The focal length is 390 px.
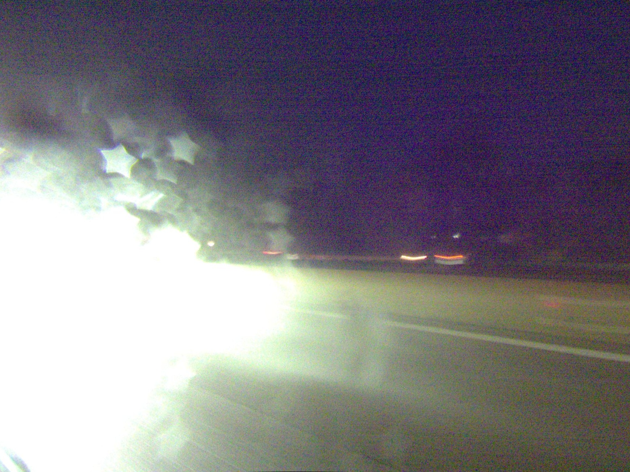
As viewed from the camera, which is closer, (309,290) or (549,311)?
(549,311)

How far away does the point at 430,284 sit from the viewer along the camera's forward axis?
24.1 ft

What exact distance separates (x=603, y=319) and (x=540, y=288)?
2.83 feet

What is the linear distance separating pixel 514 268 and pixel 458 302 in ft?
9.73

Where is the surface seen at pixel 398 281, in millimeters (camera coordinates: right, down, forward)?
(1646, 877, 7821)

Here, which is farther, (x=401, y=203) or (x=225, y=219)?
(x=401, y=203)

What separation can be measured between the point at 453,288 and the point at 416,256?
11.8 feet

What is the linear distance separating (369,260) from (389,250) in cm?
3834

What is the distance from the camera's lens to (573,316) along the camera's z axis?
591 cm

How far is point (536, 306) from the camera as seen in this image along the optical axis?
20.5 ft

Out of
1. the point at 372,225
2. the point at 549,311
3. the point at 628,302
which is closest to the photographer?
the point at 628,302

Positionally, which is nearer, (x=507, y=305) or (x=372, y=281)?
(x=507, y=305)

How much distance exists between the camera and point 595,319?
5.75m

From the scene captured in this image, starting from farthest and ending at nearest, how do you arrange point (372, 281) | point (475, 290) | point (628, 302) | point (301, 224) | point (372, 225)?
point (372, 225) > point (301, 224) > point (372, 281) > point (475, 290) > point (628, 302)

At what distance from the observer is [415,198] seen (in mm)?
45056

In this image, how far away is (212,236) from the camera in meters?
73.8

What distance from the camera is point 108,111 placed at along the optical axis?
1.28 meters

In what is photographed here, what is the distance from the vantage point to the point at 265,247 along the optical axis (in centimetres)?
3611

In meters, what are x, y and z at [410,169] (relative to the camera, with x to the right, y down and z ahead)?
(11.15, -7.55, 46.39)

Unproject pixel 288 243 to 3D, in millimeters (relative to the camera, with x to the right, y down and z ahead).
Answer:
(-2501, 690, 36074)

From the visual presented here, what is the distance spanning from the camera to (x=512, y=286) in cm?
648

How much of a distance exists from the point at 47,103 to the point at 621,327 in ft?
22.4

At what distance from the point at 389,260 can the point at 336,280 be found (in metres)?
2.92
